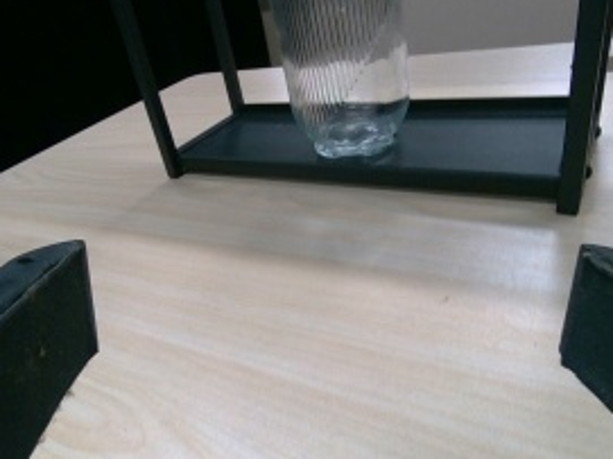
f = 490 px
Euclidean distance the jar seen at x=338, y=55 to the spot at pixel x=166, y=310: 7 in
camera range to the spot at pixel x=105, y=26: 44 in
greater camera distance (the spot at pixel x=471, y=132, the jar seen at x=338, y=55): the spot at pixel x=471, y=132
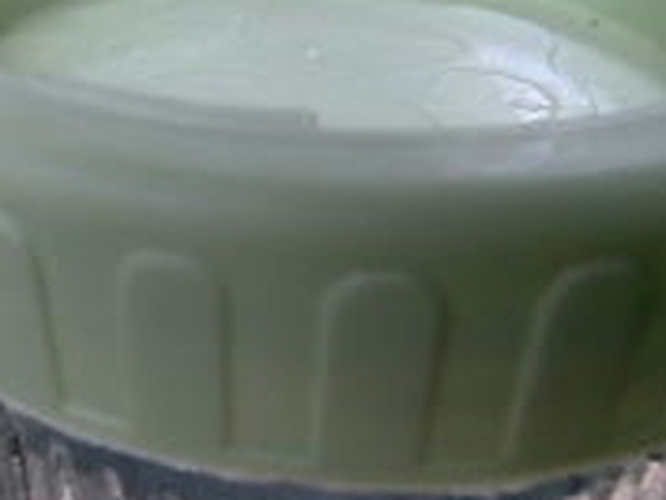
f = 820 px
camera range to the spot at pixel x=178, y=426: 2 in
